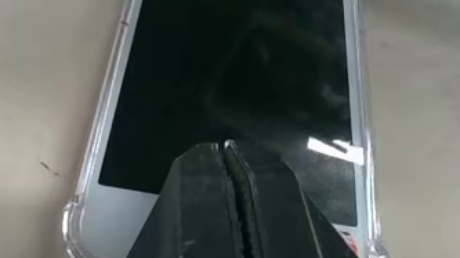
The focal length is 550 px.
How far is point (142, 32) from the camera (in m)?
0.12
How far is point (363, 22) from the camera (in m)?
0.14
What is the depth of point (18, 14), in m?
0.13
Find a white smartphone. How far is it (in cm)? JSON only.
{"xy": [238, 42], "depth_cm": 12.4}
